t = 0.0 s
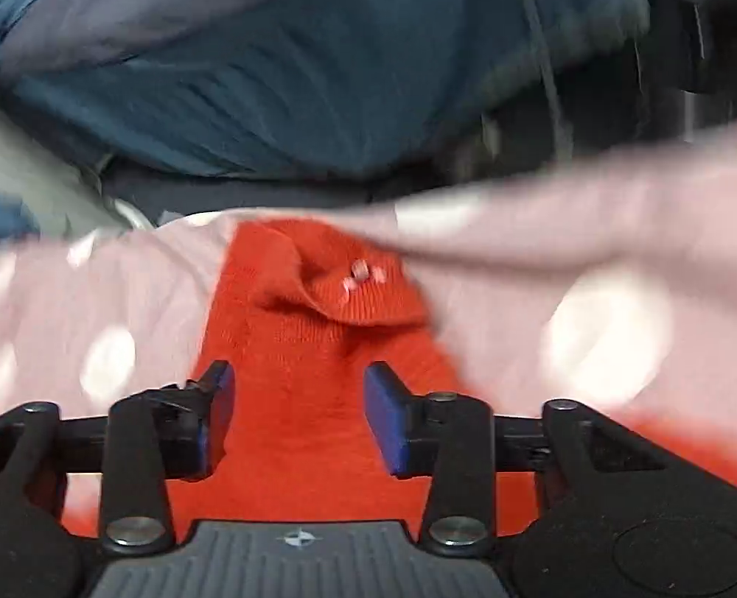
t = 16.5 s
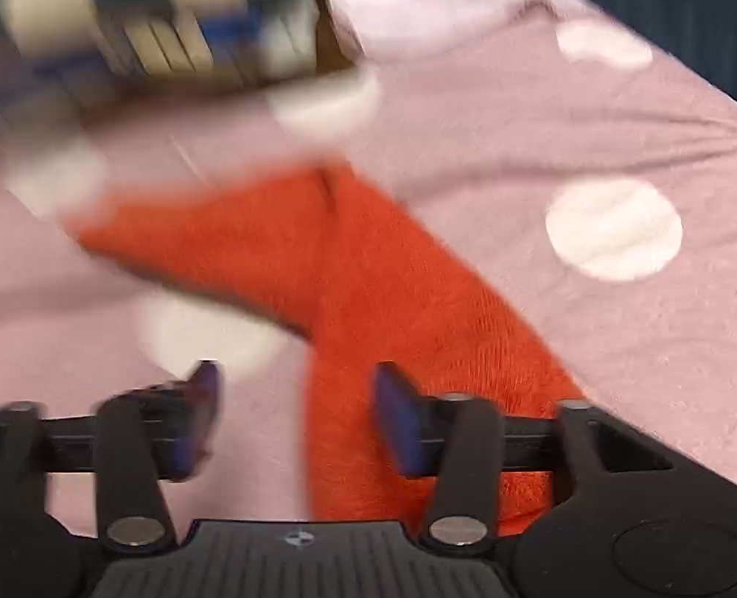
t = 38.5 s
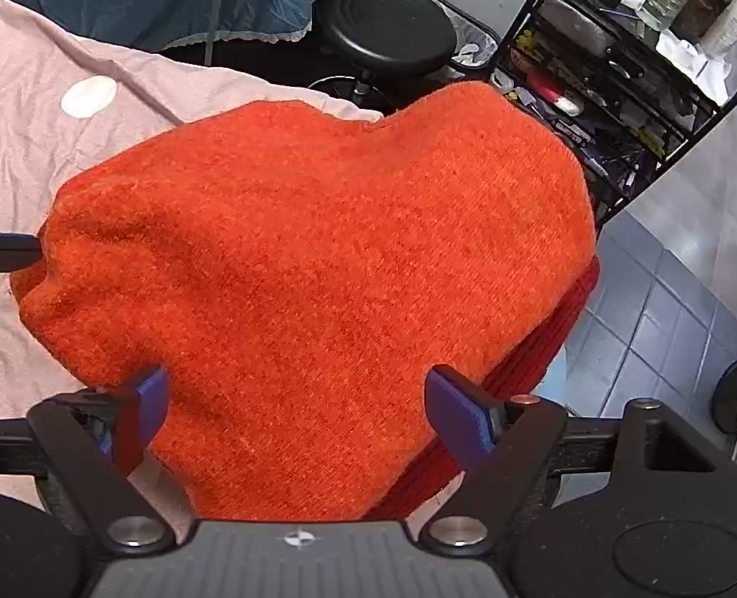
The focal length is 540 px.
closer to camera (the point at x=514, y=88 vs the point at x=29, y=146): the point at x=29, y=146
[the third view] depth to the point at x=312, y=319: 20.5 cm
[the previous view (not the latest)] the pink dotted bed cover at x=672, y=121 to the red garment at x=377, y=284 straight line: 21.3 cm
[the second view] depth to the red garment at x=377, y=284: 24.4 cm
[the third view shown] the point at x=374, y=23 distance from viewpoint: 105.8 cm
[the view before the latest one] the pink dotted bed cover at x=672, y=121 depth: 28.7 cm
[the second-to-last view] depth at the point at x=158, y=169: 32.8 cm
